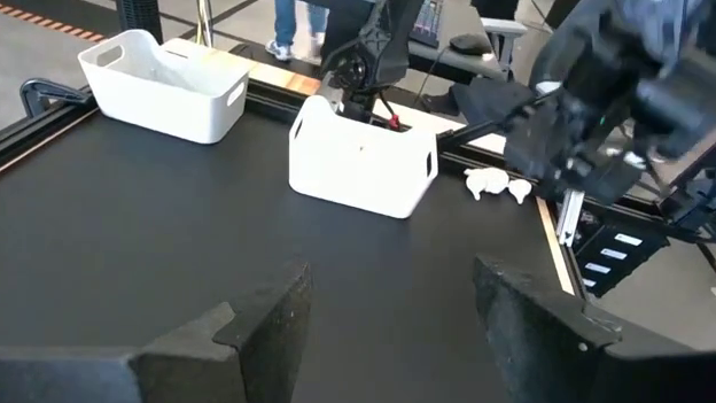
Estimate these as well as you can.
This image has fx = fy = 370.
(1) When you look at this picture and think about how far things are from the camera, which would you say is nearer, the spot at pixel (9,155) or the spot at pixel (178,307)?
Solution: spot at pixel (178,307)
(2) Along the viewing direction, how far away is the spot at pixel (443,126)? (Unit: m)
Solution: 0.724
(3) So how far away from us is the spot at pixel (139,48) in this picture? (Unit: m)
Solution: 0.576
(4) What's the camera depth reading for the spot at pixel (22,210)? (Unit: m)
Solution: 0.390
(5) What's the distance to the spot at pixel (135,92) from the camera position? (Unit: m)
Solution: 0.492
